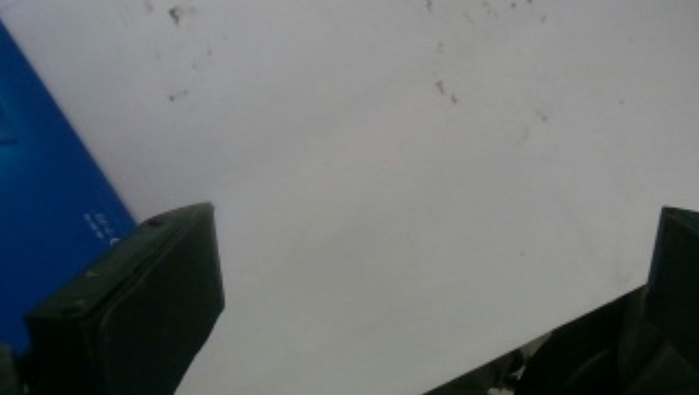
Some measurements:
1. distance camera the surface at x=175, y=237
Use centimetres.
8.6 centimetres
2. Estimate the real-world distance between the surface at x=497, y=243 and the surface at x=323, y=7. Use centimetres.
16.3 centimetres
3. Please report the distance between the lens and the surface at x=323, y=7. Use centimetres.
25.2 centimetres
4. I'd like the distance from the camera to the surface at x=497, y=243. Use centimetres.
27.5 centimetres
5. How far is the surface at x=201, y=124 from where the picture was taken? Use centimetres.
26.5 centimetres
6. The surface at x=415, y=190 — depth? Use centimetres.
26.9 centimetres
